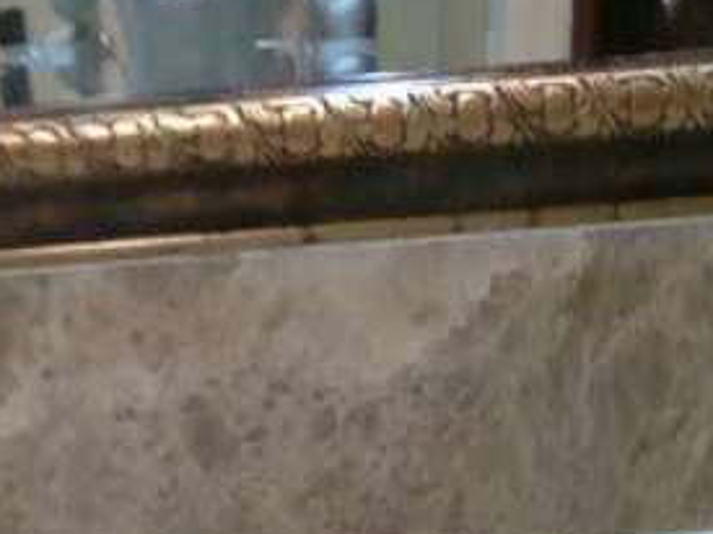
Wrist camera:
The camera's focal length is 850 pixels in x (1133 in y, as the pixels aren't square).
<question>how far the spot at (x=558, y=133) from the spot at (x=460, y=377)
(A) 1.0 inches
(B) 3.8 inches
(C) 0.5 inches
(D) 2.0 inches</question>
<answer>B</answer>
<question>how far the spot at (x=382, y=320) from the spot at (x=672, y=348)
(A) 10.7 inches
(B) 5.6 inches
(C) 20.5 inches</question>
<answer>B</answer>
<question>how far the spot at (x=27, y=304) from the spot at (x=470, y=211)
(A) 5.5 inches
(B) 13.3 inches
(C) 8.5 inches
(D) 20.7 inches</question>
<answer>C</answer>
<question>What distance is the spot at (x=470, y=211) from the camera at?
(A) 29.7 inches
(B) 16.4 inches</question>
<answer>B</answer>
